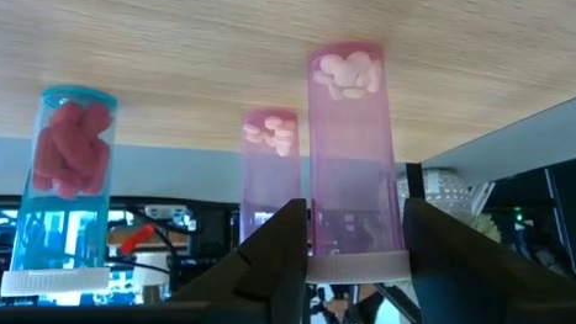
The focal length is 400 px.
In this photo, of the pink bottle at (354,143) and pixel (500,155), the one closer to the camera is the pink bottle at (354,143).
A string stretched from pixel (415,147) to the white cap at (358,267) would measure 12.6cm.
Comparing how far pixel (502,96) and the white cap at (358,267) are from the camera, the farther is pixel (502,96).
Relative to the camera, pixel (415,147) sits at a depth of 20.3cm.
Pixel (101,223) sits 13.2cm from the camera.
